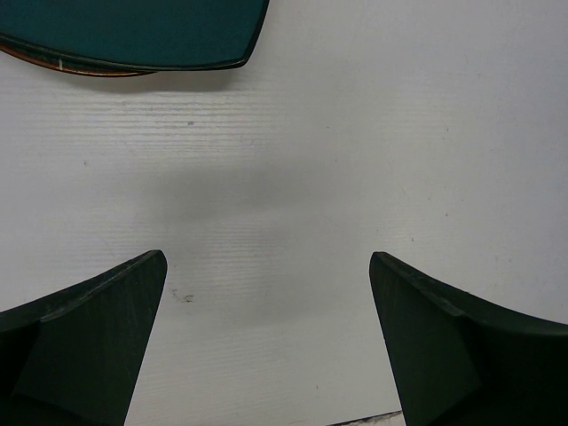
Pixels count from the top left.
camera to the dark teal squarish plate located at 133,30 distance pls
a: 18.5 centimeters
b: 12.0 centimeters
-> a
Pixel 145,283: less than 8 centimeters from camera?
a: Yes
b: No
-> b
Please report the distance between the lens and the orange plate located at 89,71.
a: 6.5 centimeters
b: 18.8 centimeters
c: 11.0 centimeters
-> b
